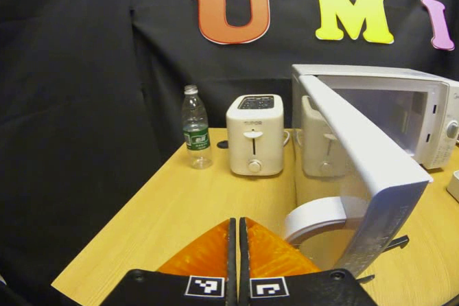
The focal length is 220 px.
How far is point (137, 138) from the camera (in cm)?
73.4
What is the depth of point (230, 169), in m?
0.48
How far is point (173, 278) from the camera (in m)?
0.06
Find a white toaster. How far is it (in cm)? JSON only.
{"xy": [254, 116], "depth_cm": 40.4}
